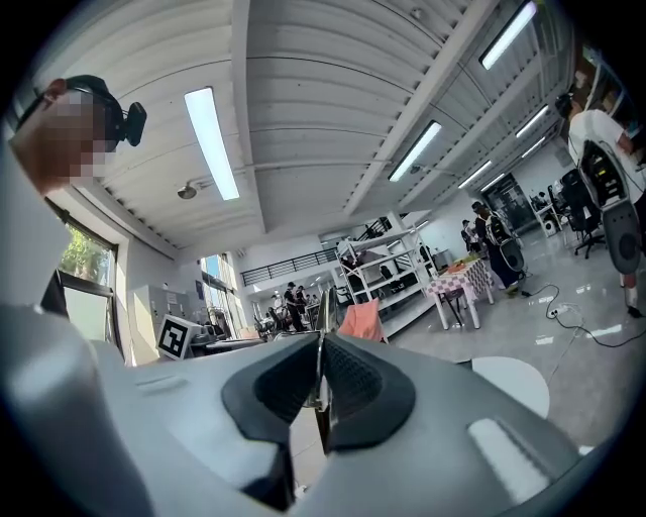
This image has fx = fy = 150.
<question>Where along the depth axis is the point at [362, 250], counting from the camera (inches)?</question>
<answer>Roughly 131.9 inches.</answer>
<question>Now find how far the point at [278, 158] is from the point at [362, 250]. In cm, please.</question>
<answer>Roughly 249.5 centimetres.</answer>
